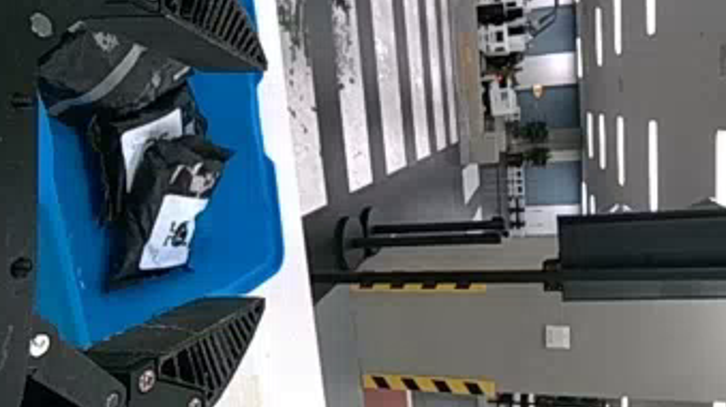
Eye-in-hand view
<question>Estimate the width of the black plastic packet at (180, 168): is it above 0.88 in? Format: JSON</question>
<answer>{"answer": true}</answer>
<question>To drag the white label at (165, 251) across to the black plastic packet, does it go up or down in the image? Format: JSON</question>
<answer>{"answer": "up"}</answer>
